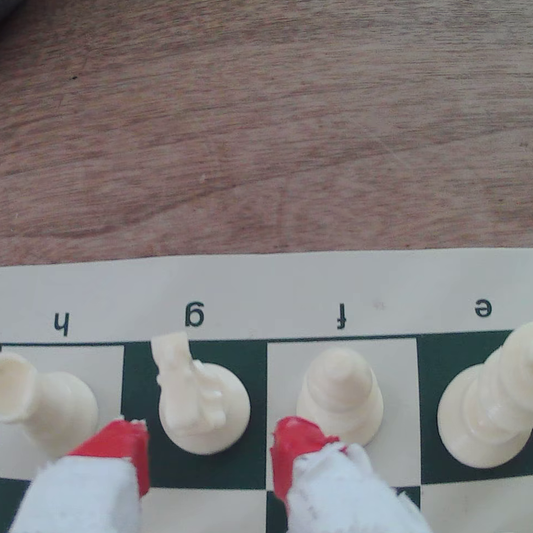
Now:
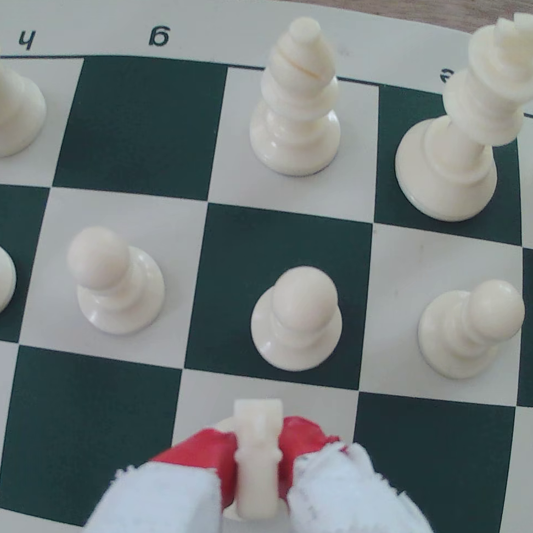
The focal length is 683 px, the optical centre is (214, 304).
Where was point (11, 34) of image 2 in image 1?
[45, 317]
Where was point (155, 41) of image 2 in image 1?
[190, 321]
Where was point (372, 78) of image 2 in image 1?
[409, 330]
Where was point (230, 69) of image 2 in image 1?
[270, 344]
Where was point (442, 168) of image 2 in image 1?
[481, 433]
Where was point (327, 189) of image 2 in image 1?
[376, 460]
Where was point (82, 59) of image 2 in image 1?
[122, 346]
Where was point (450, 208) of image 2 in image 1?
[489, 459]
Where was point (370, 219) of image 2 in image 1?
[417, 481]
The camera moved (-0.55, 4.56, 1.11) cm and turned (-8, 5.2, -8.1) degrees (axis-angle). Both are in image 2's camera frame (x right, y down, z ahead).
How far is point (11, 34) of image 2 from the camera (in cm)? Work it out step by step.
In image 1: (45, 317)
Lens distortion: too large to triangulate
Depth ≈ 16.7 cm
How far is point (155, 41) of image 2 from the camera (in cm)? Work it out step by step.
In image 1: (190, 321)
Lens distortion: too large to triangulate
Depth ≈ 16.2 cm
